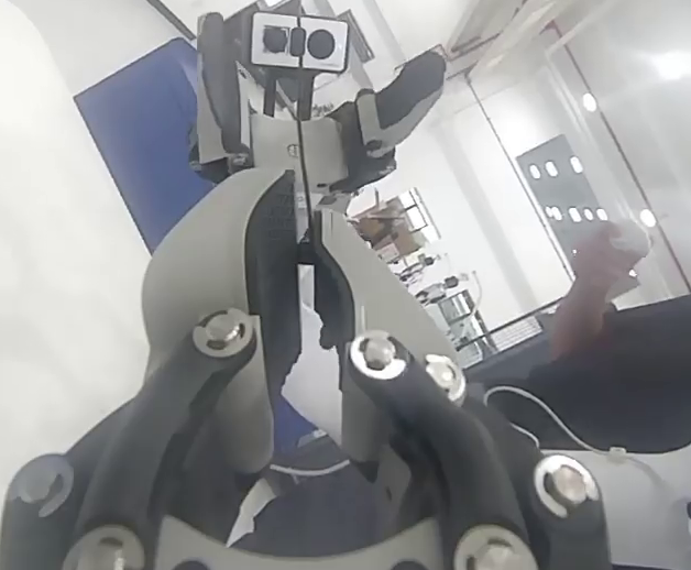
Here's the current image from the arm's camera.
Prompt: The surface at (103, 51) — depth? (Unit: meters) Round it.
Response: The camera is 2.97 meters from the surface at (103, 51).

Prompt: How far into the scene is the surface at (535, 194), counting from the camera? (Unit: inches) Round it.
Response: It's roughly 243 inches from the lens.

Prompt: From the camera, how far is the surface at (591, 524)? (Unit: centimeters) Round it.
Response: Roughly 7 centimeters from the viewpoint.

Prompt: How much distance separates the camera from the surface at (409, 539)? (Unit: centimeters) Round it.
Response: About 7 centimeters from the camera.

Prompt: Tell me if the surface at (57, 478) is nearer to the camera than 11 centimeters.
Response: yep

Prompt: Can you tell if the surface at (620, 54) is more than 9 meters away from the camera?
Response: nope

